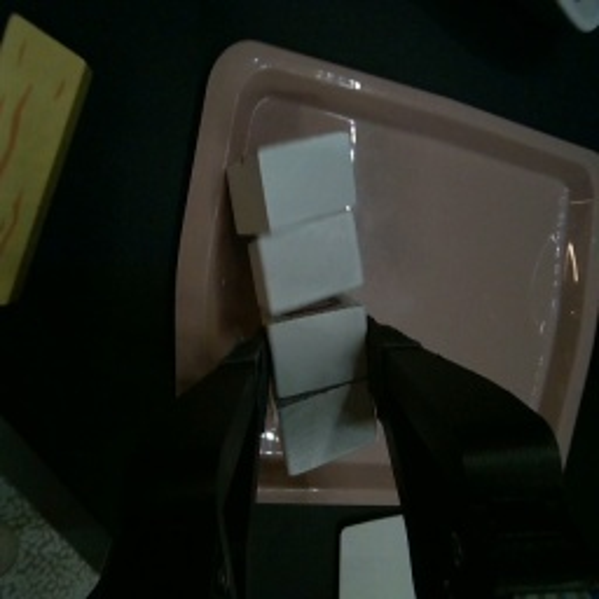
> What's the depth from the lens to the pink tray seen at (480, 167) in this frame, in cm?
20
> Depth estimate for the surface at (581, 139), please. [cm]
21
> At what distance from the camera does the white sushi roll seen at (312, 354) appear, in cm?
13
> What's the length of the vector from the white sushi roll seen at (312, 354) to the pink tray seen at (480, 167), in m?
0.13
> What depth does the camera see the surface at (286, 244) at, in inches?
5
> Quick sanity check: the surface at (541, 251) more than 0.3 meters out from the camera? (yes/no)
No.
